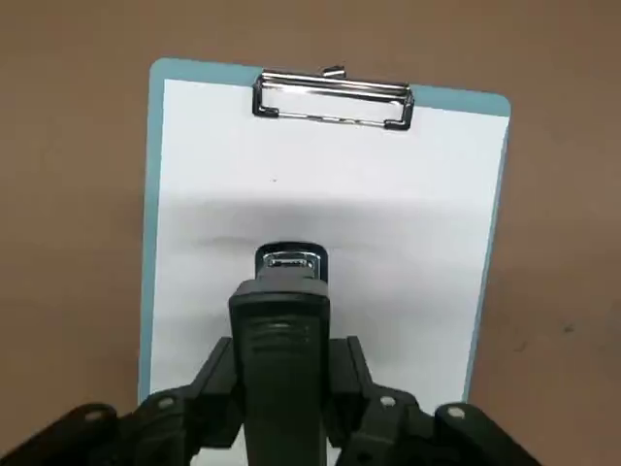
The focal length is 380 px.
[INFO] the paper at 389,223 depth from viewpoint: 0.239 meters
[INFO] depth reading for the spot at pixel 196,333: 0.243 meters
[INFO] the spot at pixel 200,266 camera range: 0.237 meters
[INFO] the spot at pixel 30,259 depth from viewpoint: 0.234 meters
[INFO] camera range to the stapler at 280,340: 0.115 meters
